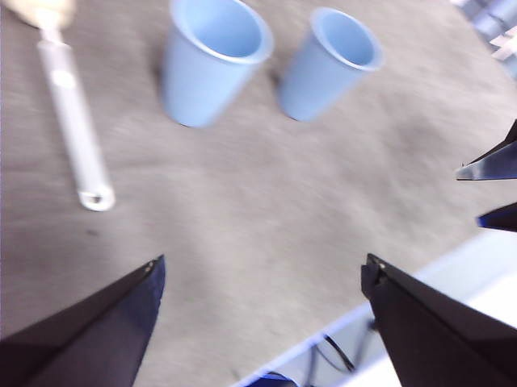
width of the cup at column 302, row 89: 0.072 metres.
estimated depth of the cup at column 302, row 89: 0.414 metres.
